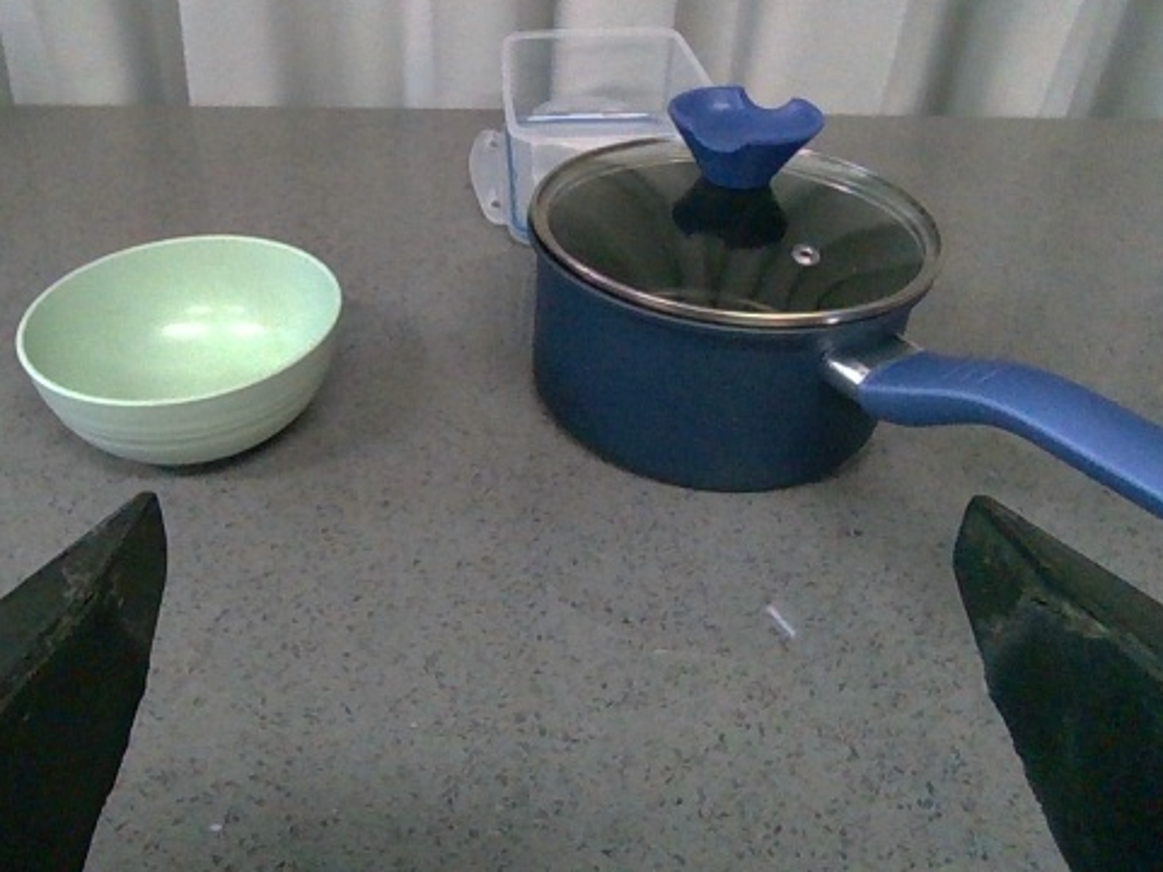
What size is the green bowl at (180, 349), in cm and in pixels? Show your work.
True size: about 12.6 cm
Edges: (18, 350), (332, 350)
Size in the image = 332 - 18 = 314 px
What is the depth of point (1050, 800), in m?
0.086
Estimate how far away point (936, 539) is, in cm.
36.9
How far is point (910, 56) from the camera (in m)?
0.774
